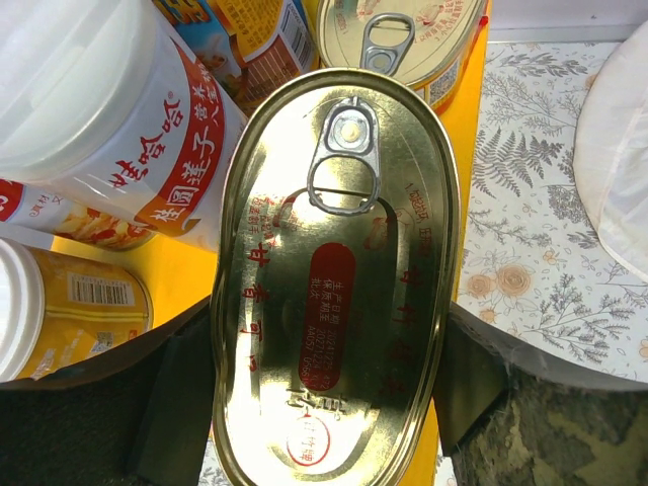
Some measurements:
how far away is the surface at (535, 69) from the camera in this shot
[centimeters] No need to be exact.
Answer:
54 cm.
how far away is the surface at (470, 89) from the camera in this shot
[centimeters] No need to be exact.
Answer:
19 cm.
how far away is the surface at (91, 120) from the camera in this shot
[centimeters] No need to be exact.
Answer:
9 cm.
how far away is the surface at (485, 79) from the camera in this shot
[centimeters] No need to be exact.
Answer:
55 cm.
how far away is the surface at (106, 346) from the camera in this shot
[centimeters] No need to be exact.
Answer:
18 cm.
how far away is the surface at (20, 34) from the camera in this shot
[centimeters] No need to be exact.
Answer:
10 cm.
